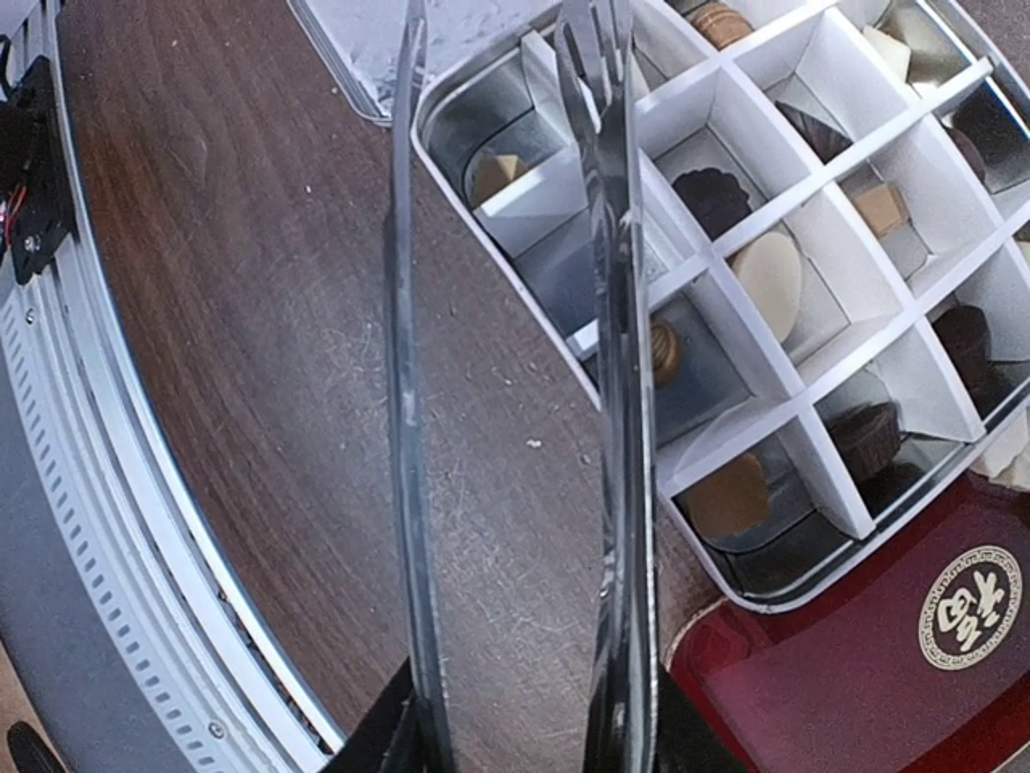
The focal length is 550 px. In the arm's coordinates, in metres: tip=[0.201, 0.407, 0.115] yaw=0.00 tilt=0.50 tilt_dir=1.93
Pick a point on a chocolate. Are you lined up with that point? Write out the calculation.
Chocolate: pixel (863, 434)
Spot straight below the gripper: (583, 546)
Offset right in the picture ≈ 0.093 m
Offset up in the picture ≈ 0.039 m
Picture right, in the arm's axes = (cos(yaw), sin(yaw)) = (cos(0.00), sin(0.00)) = (1.000, 0.000)
Picture up, in the arm's axes = (-sin(yaw), cos(yaw)) = (0.000, 1.000)
Move = offset right * picture right + offset up * picture up = 0.093 * (1.000, 0.000) + 0.039 * (0.000, 1.000) = (0.093, 0.039) m
New position = tip + move = (0.201, 0.407) + (0.093, 0.039) = (0.294, 0.446) m
Distance to move = sqrt(0.093^2 + 0.039^2) = 0.101 m
Lined up (within 0.02 m)? 0.101 >= 0.02, so no
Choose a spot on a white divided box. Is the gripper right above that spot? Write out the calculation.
White divided box: pixel (821, 65)
Spot straight below the gripper: (583, 546)
Offset right in the picture ≈ 0.094 m
Offset up in the picture ≈ 0.164 m
Picture right, in the arm's axes = (cos(yaw), sin(yaw)) = (cos(0.00), sin(0.00)) = (1.000, 0.000)
Picture up, in the arm's axes = (-sin(yaw), cos(yaw)) = (0.000, 1.000)
Move = offset right * picture right + offset up * picture up = 0.094 * (1.000, 0.000) + 0.164 * (0.000, 1.000) = (0.094, 0.164) m
New position = tip + move = (0.201, 0.407) + (0.094, 0.164) = (0.295, 0.571) m
Distance to move = sqrt(0.094^2 + 0.164^2) = 0.189 m
Lined up (within 0.02 m)? 0.189 >= 0.02, so no
